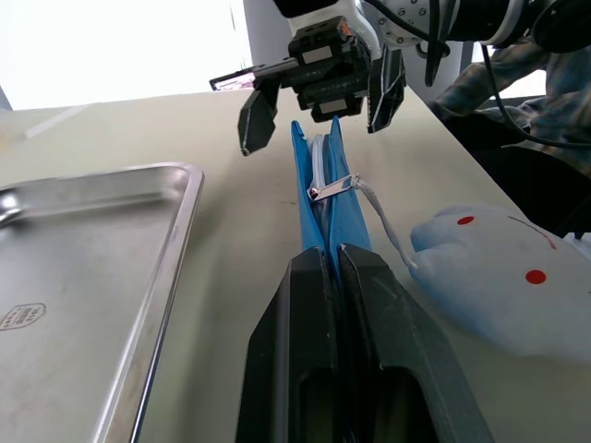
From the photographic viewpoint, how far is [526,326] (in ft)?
0.45

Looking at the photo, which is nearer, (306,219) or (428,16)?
(306,219)

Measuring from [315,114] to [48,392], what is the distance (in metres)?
0.23

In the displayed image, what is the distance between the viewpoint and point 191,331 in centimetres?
18.8

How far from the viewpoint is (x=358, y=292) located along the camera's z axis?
7.0 cm

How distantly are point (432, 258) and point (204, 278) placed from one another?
5.22 inches

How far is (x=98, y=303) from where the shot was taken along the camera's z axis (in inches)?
8.59

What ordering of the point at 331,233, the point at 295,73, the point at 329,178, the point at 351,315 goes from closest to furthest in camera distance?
the point at 351,315
the point at 331,233
the point at 329,178
the point at 295,73

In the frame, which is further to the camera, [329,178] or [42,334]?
[42,334]

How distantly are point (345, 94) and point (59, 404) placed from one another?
9.37 inches

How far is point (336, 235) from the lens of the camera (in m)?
0.10

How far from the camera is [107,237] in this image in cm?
28.2

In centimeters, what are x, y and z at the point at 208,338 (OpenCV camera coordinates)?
(-4.4, 5.9, 18.3)

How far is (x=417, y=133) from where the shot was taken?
1.254 ft

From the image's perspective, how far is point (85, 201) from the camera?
33.2 cm

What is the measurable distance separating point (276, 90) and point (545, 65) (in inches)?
35.71

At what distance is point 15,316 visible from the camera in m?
0.22

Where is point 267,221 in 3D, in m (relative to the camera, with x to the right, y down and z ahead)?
(-0.021, 0.000, 0.266)

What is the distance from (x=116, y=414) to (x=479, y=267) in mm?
157

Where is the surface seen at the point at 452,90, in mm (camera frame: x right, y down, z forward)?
(407, -341, 941)

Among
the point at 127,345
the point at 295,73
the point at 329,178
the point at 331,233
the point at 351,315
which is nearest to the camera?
the point at 351,315

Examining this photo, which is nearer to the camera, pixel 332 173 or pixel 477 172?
pixel 332 173

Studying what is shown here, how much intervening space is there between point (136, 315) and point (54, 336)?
0.151ft
